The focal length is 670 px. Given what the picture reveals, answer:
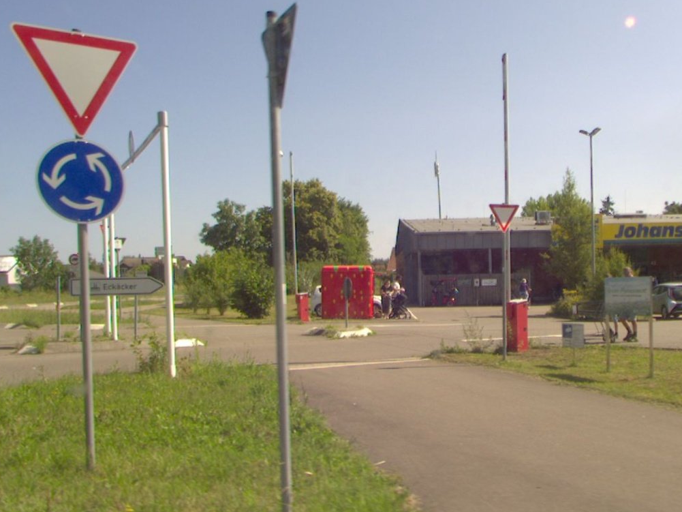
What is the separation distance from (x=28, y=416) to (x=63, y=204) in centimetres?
332

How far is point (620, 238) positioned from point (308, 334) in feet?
93.9

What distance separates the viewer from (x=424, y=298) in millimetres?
41707

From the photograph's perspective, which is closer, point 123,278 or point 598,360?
point 598,360

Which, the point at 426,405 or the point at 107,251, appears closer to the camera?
the point at 426,405

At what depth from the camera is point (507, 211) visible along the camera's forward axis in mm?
12412

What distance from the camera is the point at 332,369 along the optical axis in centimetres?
1197

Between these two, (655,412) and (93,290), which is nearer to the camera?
(655,412)

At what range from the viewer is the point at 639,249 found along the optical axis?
48.8m

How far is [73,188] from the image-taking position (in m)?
5.13

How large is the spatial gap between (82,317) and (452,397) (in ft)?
54.9

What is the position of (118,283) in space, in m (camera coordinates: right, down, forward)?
(-5.06, 0.62, 16.03)

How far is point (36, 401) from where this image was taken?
8084 mm

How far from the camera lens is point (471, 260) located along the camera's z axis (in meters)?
47.4

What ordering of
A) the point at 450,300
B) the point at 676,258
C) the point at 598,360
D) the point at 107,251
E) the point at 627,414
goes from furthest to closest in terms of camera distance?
the point at 676,258 > the point at 450,300 > the point at 107,251 > the point at 598,360 > the point at 627,414

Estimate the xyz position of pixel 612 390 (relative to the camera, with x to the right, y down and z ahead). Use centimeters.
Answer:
(384, 182, 905)

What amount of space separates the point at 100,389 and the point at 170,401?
133 centimetres

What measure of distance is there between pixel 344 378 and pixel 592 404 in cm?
412

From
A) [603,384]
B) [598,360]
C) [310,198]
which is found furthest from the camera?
[310,198]

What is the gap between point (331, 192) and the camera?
7085 cm

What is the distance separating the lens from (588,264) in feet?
103

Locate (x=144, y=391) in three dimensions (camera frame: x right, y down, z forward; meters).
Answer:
(-2.55, 1.71, 9.02)

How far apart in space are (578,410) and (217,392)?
4.68 m
